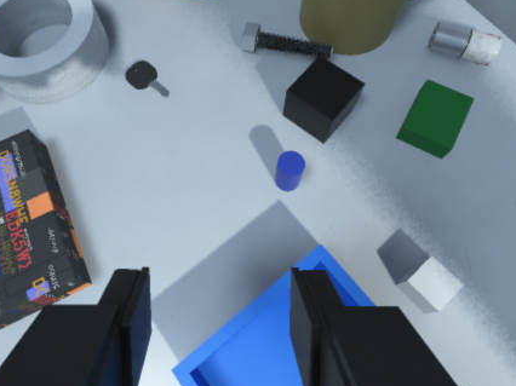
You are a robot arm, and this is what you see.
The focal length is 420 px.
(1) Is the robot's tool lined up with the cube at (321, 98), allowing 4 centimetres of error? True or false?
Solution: False.
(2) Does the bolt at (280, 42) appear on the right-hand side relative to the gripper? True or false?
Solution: True.
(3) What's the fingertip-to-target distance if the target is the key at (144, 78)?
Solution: 28.6 centimetres.
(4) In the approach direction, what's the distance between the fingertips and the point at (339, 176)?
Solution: 20.9 centimetres.
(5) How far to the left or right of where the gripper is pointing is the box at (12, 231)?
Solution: Left 14.8 centimetres.
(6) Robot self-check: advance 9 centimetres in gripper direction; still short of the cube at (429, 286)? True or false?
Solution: True.
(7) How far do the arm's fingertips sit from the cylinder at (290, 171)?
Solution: 18.5 centimetres.
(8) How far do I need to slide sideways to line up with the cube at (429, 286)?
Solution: Right 13.7 centimetres.
